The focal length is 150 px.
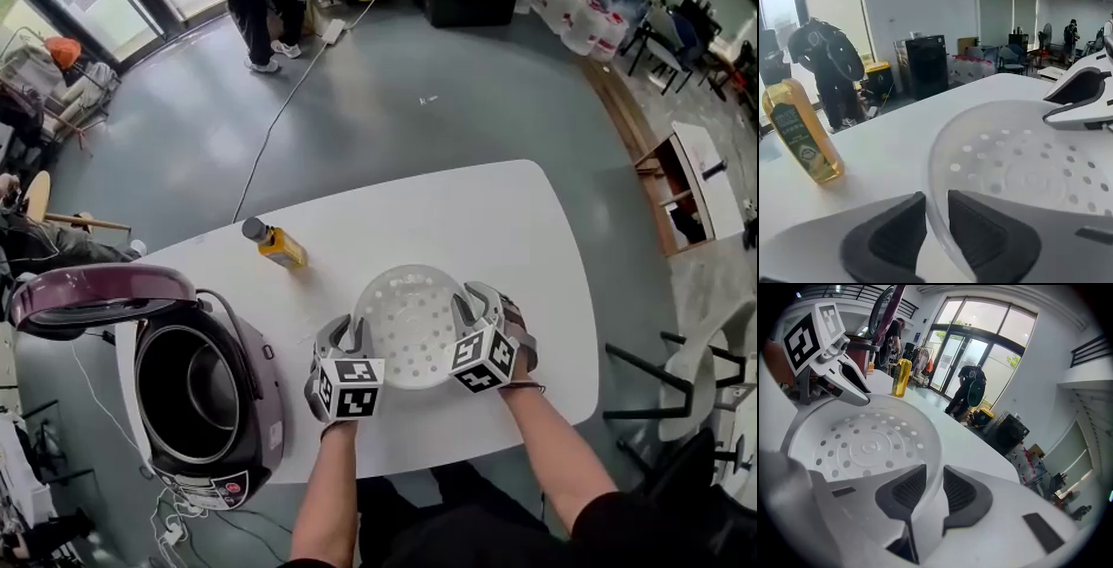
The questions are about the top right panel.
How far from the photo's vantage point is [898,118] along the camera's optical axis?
30.4 cm

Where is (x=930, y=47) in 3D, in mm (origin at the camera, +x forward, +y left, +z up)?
(1663, 69, 1217)

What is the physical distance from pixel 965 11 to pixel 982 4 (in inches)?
23.04

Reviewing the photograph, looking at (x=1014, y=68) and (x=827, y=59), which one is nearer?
(x=827, y=59)

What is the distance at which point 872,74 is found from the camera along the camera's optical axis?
188.0 cm

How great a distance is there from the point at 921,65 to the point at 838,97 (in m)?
1.10

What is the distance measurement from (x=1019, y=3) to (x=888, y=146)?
16.895 feet

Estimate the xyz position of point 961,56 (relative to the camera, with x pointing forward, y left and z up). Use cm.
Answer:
(245.6, -49.9, 159.9)

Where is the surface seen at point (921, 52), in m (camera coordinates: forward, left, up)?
(1.647, 0.193, 1.115)

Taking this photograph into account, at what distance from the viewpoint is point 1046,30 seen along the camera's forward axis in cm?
308.1

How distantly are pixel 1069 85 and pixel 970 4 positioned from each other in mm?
3430

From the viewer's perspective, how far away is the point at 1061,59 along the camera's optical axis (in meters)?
3.47

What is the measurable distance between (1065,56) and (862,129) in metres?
5.96

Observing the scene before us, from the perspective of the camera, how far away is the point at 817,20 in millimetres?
818

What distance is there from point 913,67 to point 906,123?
1.70 metres

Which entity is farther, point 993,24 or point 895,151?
point 993,24

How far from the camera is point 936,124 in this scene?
0.28 m

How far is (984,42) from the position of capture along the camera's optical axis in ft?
9.52

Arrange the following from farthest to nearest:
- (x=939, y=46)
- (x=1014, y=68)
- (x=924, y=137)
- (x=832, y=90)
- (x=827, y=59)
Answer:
(x=1014, y=68)
(x=939, y=46)
(x=832, y=90)
(x=827, y=59)
(x=924, y=137)

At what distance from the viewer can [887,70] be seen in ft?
6.41

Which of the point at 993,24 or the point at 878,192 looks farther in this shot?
the point at 993,24

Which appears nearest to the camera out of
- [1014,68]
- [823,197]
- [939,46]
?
[823,197]

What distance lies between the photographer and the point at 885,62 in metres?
2.00
